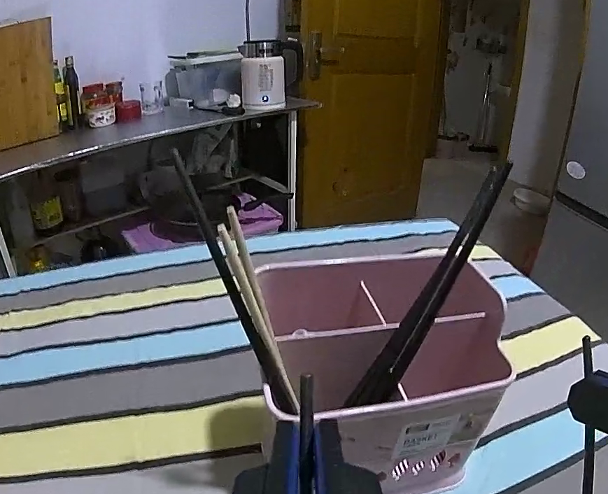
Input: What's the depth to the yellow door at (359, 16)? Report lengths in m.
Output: 1.553 m.
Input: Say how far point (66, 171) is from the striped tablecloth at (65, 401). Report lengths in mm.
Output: 1236 mm.
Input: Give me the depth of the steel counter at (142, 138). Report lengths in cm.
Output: 112.1 cm.
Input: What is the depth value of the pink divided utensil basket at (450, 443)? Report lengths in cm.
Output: 23.9 cm.
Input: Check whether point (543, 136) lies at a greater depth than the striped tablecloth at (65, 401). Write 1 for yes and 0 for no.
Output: 1
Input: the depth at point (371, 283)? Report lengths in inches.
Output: 11.0 in.
